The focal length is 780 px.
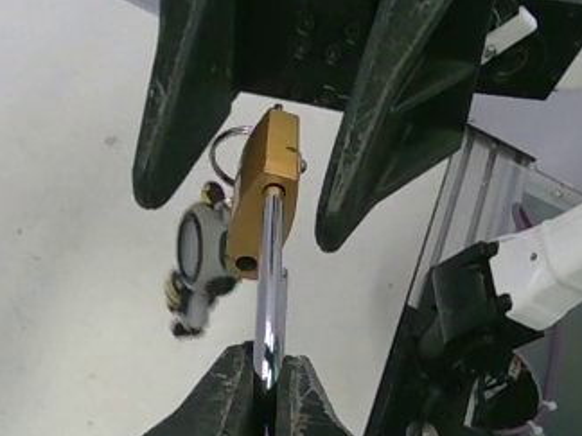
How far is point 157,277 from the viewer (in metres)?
0.677

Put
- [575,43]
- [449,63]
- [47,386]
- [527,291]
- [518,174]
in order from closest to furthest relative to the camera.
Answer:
[449,63] → [575,43] → [527,291] → [47,386] → [518,174]

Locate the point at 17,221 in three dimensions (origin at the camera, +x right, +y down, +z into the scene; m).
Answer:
(-0.235, 0.004, 0.669)

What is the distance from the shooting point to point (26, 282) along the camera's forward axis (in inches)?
25.16

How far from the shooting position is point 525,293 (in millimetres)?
555

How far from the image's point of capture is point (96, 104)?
764 mm

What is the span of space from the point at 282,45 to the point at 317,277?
0.498 m

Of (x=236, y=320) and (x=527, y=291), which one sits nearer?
(x=527, y=291)

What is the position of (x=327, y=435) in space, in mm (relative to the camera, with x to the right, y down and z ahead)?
(5, 28, 97)

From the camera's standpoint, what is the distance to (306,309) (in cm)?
70.1

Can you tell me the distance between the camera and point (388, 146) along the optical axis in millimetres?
205

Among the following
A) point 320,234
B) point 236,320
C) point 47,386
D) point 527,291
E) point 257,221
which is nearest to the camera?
point 257,221

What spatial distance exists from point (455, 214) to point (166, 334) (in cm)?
34.2

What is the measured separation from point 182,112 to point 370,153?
4.9cm

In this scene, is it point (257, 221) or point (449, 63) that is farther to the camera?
point (449, 63)

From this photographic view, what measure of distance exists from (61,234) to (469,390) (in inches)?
15.18

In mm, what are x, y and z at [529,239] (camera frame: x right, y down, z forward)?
(174, 16, 567)

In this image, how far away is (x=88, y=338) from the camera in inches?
24.70

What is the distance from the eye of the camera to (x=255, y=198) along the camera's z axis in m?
0.162

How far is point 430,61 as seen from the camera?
8.51 inches

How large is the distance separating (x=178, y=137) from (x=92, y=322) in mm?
472

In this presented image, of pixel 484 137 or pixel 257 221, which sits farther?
pixel 484 137

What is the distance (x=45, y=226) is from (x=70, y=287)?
6.3cm
